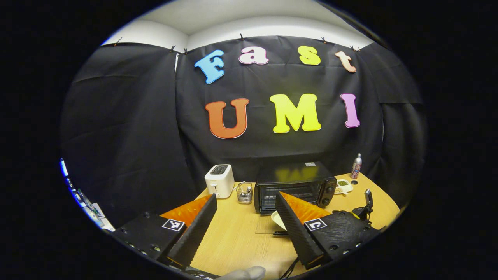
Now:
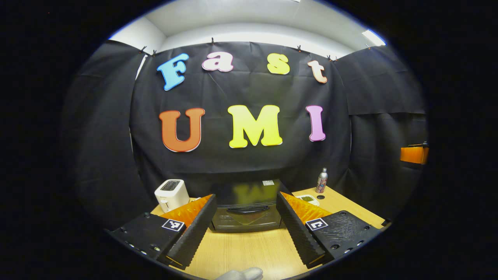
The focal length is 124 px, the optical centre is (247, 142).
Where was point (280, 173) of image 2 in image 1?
[320, 156]
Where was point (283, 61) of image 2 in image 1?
[312, 52]
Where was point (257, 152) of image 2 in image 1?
[298, 137]
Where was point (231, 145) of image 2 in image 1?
[275, 131]
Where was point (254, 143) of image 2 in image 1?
[296, 128]
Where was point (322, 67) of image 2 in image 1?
[349, 57]
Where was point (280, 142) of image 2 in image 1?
[319, 128]
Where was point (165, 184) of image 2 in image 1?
[214, 169]
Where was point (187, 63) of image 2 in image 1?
[223, 59]
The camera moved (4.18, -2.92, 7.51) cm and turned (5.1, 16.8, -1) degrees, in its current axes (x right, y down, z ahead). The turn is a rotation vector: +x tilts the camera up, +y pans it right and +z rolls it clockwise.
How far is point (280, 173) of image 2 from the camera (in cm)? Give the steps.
Same point in image 1: (320, 156)
Lens distortion: too large to triangulate
Depth by eye ≈ 74.8 cm
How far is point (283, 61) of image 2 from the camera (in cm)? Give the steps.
Same point in image 1: (312, 52)
Lens distortion: too large to triangulate
Depth by eye ≈ 73.0 cm
